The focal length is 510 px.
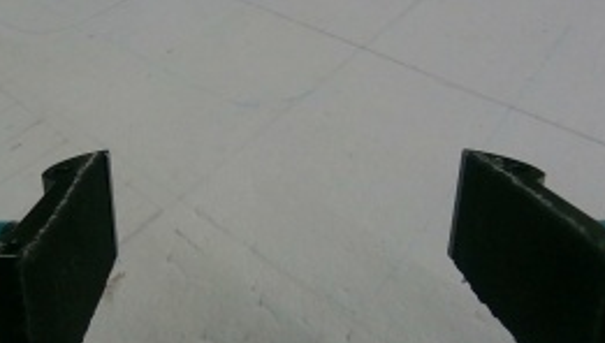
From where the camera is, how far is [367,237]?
0.170m

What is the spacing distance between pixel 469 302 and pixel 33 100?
190 mm

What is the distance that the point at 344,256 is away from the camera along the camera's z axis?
16.4cm

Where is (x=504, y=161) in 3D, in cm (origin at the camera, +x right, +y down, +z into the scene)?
(3.6, -0.2, 9.6)

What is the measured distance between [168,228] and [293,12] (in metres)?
0.151

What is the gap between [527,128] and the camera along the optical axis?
21.2 centimetres

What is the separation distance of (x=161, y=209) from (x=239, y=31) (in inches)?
4.73

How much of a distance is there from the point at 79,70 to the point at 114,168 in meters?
0.071

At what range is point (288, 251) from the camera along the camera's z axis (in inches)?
6.46

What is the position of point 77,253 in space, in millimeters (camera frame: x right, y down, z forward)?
(-37, 14, 79)

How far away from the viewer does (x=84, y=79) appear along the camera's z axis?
222 millimetres

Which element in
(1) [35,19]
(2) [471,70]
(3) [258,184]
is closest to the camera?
(3) [258,184]

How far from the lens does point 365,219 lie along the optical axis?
175 mm

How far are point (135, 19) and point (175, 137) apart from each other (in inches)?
3.93

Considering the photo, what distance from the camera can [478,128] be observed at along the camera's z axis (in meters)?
0.211

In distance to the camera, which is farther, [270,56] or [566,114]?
[270,56]

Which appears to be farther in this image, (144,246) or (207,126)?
(207,126)

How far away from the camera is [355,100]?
219mm

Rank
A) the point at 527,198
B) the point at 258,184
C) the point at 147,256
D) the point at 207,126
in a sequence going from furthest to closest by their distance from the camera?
1. the point at 207,126
2. the point at 258,184
3. the point at 147,256
4. the point at 527,198

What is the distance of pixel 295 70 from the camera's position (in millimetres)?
233

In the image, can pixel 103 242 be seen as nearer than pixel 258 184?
Yes

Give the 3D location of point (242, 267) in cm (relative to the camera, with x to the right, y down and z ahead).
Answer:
(-1.9, 3.0, 15.9)
